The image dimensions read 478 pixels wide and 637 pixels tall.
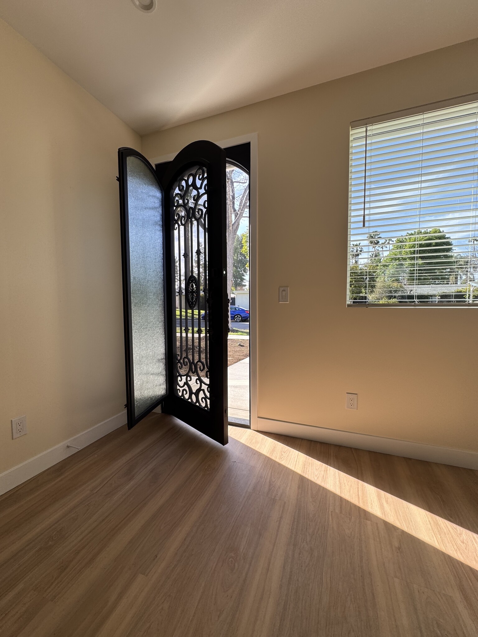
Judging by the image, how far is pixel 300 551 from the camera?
1259 mm

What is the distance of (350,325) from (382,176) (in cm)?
104

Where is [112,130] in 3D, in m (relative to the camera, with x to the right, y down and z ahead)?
(-1.04, -1.55, 2.36)

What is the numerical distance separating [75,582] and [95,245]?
201 centimetres

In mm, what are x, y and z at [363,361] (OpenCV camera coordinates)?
(889, 308, 2049)

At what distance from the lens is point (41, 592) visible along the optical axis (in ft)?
3.58

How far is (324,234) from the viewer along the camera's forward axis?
208 cm

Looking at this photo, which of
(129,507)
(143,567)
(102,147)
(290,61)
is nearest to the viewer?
(143,567)

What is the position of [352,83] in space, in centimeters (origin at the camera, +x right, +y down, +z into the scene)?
(77, -160, 194)

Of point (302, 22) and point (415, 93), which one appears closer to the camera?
point (302, 22)

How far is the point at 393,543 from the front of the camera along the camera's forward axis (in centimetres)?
130

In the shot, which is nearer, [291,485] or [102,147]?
[291,485]

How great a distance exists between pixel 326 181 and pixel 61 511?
2591 millimetres

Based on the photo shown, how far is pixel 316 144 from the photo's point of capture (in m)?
2.06

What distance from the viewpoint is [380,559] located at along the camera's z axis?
1221mm

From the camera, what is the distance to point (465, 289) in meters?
1.82

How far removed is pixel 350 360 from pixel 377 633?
1.39 m

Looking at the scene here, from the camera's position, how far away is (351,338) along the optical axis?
207 centimetres

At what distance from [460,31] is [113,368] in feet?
10.5

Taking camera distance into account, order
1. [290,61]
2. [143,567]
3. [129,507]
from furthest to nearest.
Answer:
[290,61]
[129,507]
[143,567]

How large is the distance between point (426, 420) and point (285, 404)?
3.16ft

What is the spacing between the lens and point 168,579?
1140 mm

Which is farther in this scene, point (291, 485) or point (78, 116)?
point (78, 116)
